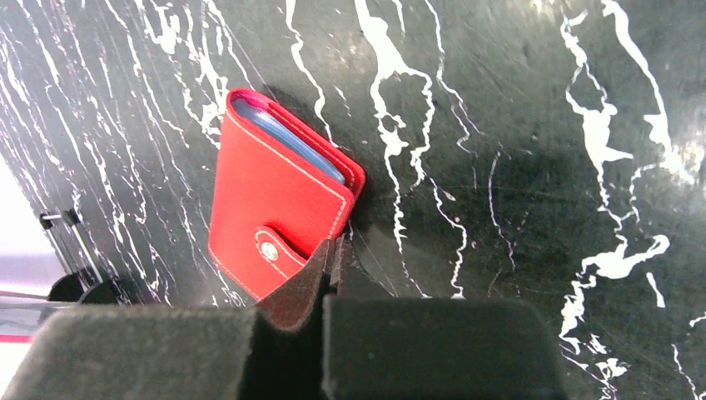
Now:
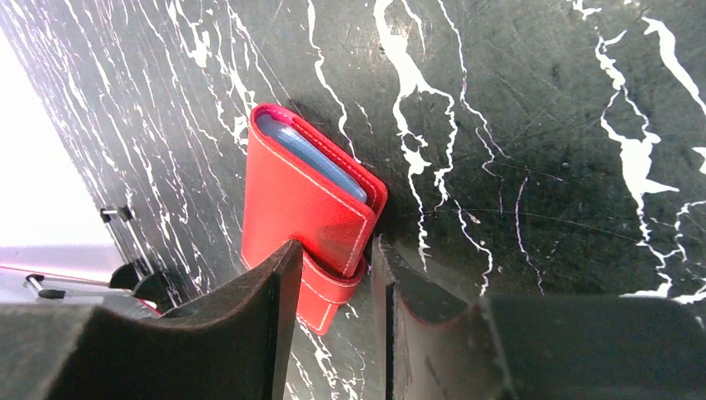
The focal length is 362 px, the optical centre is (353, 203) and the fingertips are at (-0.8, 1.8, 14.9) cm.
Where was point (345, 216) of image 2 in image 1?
[323, 198]
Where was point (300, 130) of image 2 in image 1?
[275, 115]
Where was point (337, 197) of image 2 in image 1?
[316, 179]
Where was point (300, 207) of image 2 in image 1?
[276, 191]
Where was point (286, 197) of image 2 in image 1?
[262, 181]
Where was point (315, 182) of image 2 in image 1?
[294, 164]
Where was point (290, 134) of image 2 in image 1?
[266, 119]
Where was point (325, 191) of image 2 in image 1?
[304, 172]
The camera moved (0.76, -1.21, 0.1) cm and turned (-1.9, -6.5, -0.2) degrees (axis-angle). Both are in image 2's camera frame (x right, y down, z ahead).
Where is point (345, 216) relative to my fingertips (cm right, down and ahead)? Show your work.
Same point in image 1: (323, 198)
Lens distortion: small
With the camera's turn undone = (323, 198) rotated by (1.9, 6.5, 0.2) degrees = (364, 186)
Disparity in y = 186 - 216 = -30 px
Pixels from centre = 186 - 203 = -17 px
Depth = (focal length · move down - pixels from centre · move ahead) / disparity = (362 · (-1.21) - (-17) · 0.1) / (-30) = (-438.02 - (-1.7)) / (-30) = -436.32 / (-30) = 14.5 cm
Right of the camera = (x - centre x) · depth / focal length = (345 - 353) · 14.5 / 362 = -0.3 cm
Down from the camera = (y - centre y) · depth / focal length = (216 - 203) · 14.5 / 362 = 0.5 cm
From the fingertips = (right, down, depth) - fingertips = (-0.3, 0.5, 14.5) - (-0.8, 1.8, 14.9) = (0.5, -1.3, -0.4) cm
Is that point where the fingertips would close? maybe
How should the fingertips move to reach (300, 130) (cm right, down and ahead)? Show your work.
Same point in image 1: (275, 115)
Lens distortion: small
With the camera's turn undone = (275, 115) rotated by (1.9, 6.5, 0.2) degrees = (317, 104)
Disparity in y = 104 - 130 = -26 px
Pixels from centre = 104 - 203 = -99 px
Depth = (focal length · move down - pixels from centre · move ahead) / disparity = (362 · (-1.21) - (-99) · 0.1) / (-26) = (-438.02 - (-9.9)) / (-26) = -428.12 / (-26) = 16.5 cm
Right of the camera = (x - centre x) · depth / focal length = (300 - 353) · 16.5 / 362 = -2.4 cm
Down from the camera = (y - centre y) · depth / focal length = (130 - 203) · 16.5 / 362 = -3.3 cm
From the fingertips = (right, down, depth) - fingertips = (-2.4, -3.3, 16.5) - (-0.8, 1.8, 14.9) = (-1.6, -5.1, 1.6) cm
Is that point where the fingertips would close? no
